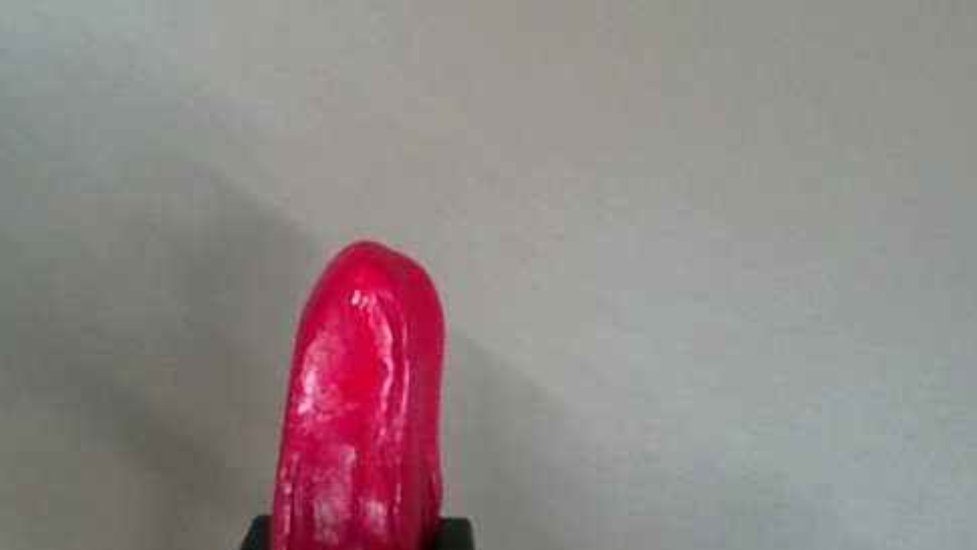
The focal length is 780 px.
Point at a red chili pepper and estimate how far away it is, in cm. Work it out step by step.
Position in the image: (359, 482)
Edge pixels: (274, 505), (439, 517)
Size in the image = √((439 - 274)² + (517 - 505)²) = 165 px
Real size ≈ 3.0 cm
Distance from the camera = focal length × real size / size in the image = 780 × 3.0 / 165 = 14.2 cm
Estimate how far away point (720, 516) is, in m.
0.237
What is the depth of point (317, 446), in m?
0.133
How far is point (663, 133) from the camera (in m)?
0.232
